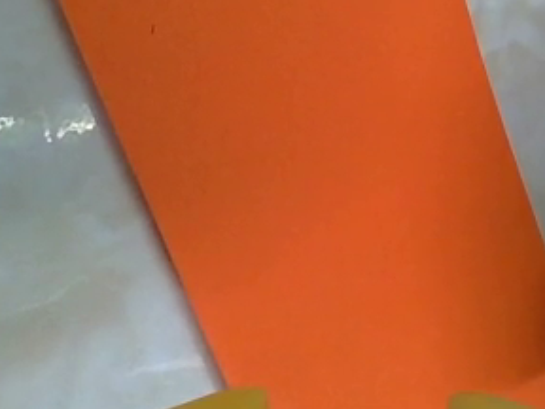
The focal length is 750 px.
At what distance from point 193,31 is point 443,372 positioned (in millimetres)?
103

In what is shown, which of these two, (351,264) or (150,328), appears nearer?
(150,328)

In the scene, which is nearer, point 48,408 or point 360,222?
point 48,408

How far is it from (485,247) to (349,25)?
0.069 metres

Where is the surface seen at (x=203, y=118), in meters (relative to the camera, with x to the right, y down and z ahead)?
(-0.013, -0.017, 0.146)

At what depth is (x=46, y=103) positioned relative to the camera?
13.1 cm

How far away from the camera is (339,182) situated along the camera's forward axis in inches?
6.45

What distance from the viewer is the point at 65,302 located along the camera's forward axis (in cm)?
13.5

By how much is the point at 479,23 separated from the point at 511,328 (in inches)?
3.20

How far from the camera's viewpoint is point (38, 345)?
13.4 cm

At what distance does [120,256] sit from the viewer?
14.0 cm

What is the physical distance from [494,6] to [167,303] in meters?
0.111

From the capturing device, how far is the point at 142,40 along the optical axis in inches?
5.43

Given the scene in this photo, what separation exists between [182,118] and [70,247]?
31 mm

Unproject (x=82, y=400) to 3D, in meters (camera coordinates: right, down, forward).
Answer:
(-0.033, 0.035, 0.139)

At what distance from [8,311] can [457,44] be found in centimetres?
11.6

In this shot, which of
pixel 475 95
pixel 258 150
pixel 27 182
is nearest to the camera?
pixel 27 182

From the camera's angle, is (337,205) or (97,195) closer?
(97,195)

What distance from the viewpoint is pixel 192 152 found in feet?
0.474

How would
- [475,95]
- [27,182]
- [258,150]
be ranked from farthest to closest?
[475,95], [258,150], [27,182]

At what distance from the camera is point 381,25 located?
0.166m

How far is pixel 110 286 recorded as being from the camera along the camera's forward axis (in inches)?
5.49

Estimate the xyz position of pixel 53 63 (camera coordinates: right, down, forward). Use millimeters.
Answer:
(-37, -24, 131)
